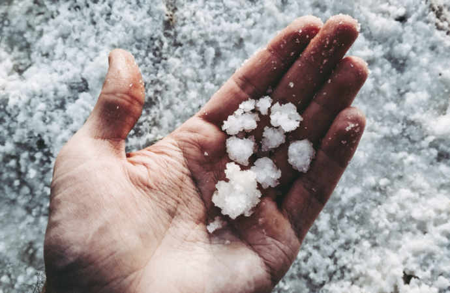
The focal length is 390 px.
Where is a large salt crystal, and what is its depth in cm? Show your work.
Position in the image: (237, 192)
Edges: (231, 218), (239, 166)
Size in pixels = sqrt((239 - 231)^2 + (218 - 166)^2) = 53 px
Physical size: about 2.6 cm
Depth = focal length * physical size / size in pixels = 390 * 2.6 / 53 = 19.1 cm
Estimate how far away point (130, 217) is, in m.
0.179
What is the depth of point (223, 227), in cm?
18.9
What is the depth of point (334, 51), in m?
0.187
